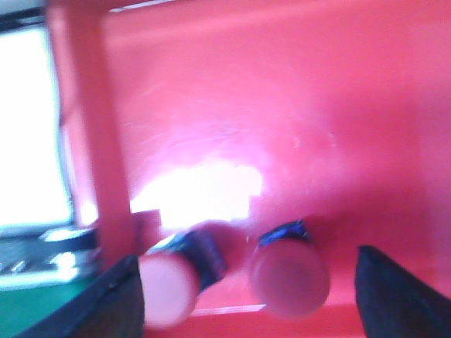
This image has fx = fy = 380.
The red plastic tray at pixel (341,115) sits 15.9 cm from the gripper's fingertips.
